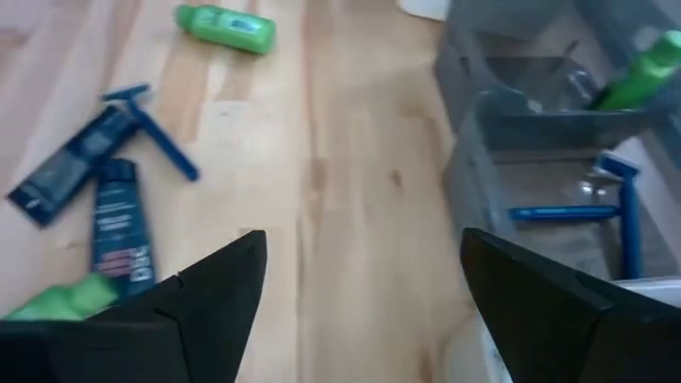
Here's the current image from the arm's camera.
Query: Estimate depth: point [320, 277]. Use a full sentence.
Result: The depth of point [320, 277] is 9.9 inches.
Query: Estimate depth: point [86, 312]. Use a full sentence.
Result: The depth of point [86, 312] is 8.3 inches.
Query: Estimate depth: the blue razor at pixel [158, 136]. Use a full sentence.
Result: The depth of the blue razor at pixel [158, 136] is 11.3 inches.
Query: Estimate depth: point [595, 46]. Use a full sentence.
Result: The depth of point [595, 46] is 14.4 inches.
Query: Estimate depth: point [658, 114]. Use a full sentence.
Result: The depth of point [658, 114] is 11.2 inches.
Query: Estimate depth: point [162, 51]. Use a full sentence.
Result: The depth of point [162, 51] is 13.7 inches.
